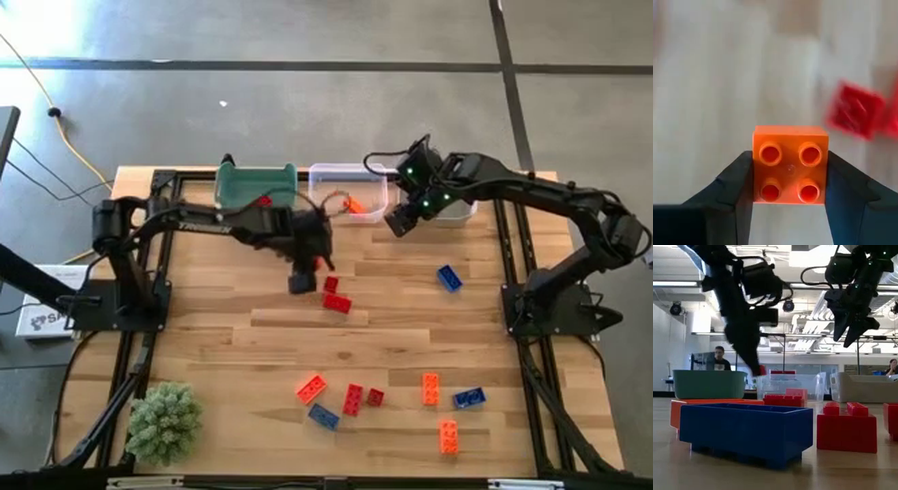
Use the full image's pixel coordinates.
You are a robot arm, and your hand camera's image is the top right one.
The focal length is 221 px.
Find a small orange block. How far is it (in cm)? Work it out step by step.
Location: (790, 174)
Endpoints: (754, 164), (827, 165)
Size in the image = sqrt((827 - 754)^2 + (165 - 164)^2) = 73 px
Actual size: about 3.0 cm
Distance from the camera = focal length * actual size / size in the image = 221 * 3.0 / 73 = 9.1 cm
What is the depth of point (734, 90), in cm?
18.0
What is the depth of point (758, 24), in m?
0.181
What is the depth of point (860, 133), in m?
0.149
